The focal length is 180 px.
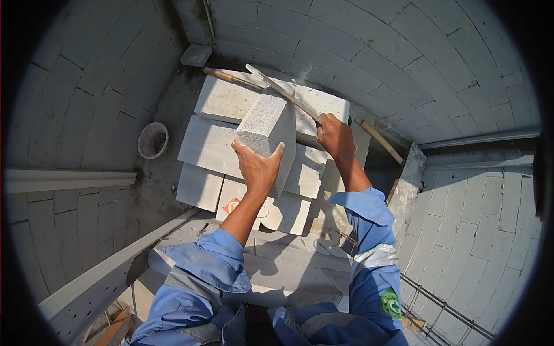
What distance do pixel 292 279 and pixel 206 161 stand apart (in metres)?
0.532

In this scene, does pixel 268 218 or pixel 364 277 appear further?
pixel 268 218

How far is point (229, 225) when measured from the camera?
13.37 inches

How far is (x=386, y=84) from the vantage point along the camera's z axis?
86.5 cm

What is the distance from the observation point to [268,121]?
0.354m

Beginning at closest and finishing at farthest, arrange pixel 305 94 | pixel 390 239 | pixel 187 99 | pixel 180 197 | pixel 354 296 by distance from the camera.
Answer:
pixel 354 296, pixel 390 239, pixel 305 94, pixel 180 197, pixel 187 99

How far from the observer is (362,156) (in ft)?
4.237

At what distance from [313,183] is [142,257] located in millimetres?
658

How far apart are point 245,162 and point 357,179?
263mm

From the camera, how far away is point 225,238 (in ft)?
1.057

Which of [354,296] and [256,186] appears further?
[256,186]

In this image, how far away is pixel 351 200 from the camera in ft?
1.184

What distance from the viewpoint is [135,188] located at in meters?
1.026

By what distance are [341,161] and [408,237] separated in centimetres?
152.9

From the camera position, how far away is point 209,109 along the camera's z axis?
0.584 meters

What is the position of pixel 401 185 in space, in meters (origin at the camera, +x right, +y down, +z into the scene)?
(1.038, 0.075, 1.197)

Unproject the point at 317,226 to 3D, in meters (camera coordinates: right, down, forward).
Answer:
(0.308, 0.367, 1.248)

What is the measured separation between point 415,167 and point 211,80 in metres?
1.664

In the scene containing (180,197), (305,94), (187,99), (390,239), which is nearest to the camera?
(390,239)

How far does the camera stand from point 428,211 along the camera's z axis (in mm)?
1122

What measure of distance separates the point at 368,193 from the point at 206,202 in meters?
0.639

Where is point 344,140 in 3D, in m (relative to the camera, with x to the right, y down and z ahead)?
(0.171, -0.089, 0.412)
